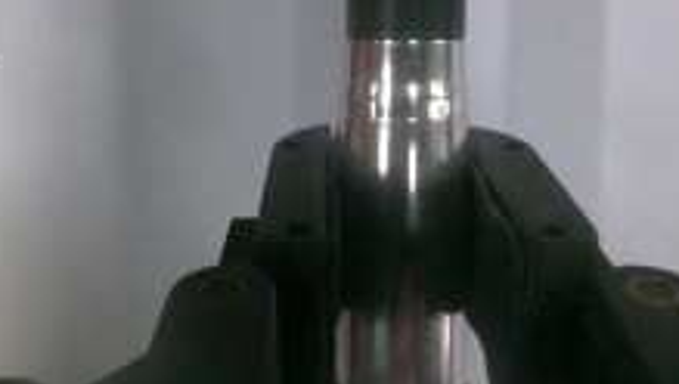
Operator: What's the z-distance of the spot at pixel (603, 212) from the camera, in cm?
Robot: about 14.8cm
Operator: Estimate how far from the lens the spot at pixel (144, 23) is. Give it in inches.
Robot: about 5.9in
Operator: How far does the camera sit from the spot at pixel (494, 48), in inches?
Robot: about 5.7in
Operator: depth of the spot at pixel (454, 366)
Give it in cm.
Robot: about 8.7cm
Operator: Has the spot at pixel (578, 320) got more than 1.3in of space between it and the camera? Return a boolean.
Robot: true
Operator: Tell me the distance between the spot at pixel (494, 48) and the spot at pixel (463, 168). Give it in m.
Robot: about 0.069m
